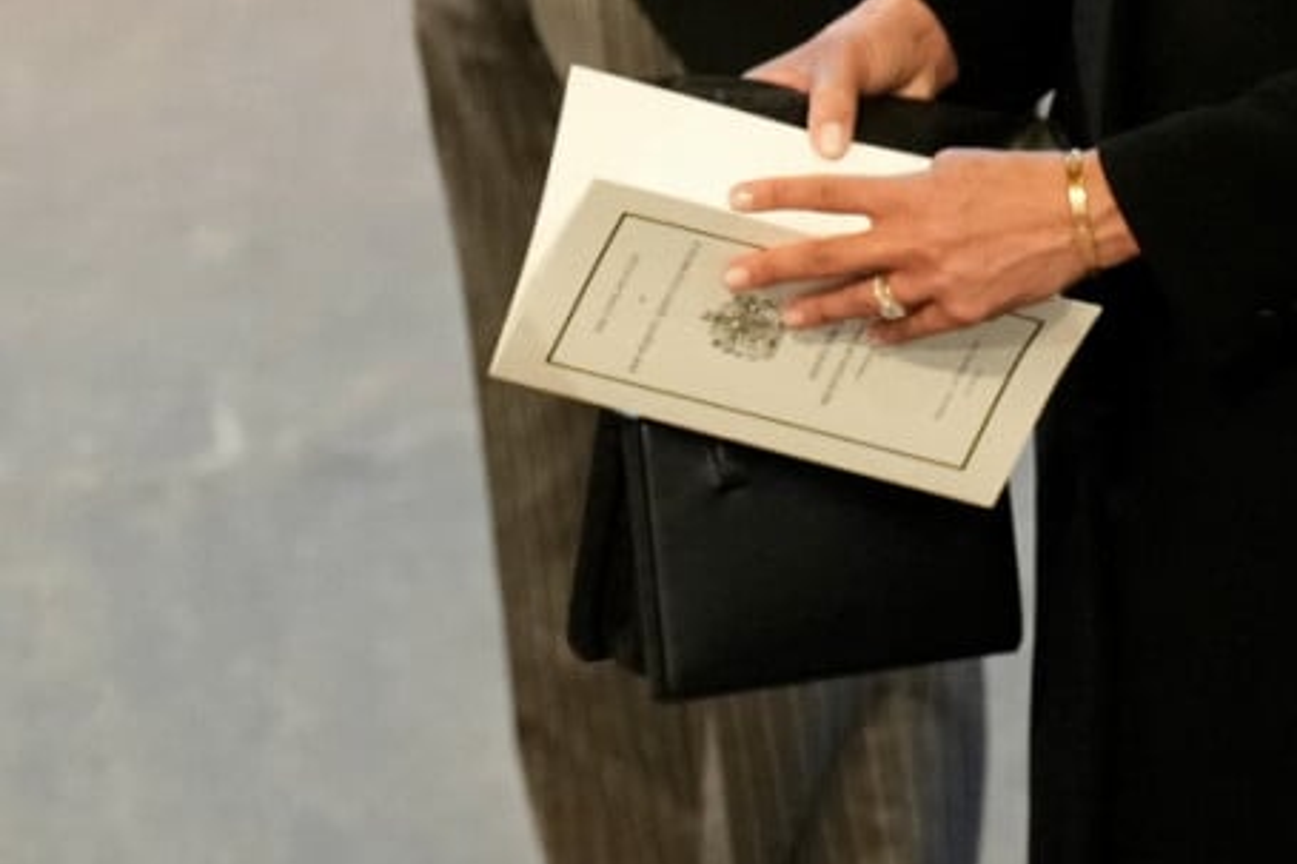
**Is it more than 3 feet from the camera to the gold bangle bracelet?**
yes

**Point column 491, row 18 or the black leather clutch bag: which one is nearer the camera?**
black leather clutch bag

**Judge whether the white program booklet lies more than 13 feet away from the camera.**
no

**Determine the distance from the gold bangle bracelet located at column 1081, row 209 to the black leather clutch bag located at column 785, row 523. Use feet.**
0.7

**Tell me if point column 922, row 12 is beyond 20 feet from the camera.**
no

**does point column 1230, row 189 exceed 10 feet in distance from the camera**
no

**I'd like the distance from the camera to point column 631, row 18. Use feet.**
7.5

